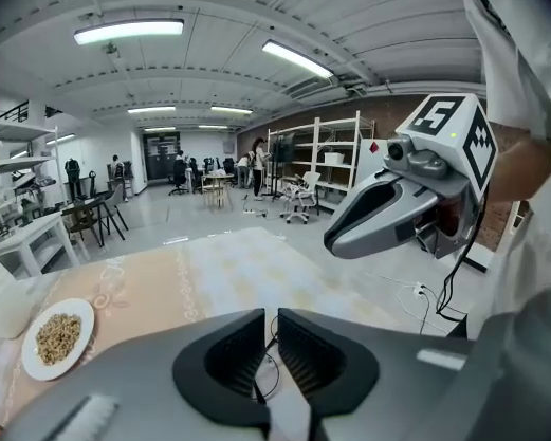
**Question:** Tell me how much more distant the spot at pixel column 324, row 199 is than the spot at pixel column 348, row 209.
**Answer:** 3.433m.

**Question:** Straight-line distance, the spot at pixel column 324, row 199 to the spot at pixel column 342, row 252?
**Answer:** 3.668m.

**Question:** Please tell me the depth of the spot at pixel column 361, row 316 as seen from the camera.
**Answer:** 0.197m.

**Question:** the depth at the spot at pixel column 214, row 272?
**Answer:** 0.279m.

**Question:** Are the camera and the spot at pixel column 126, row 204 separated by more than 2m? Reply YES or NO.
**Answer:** YES.

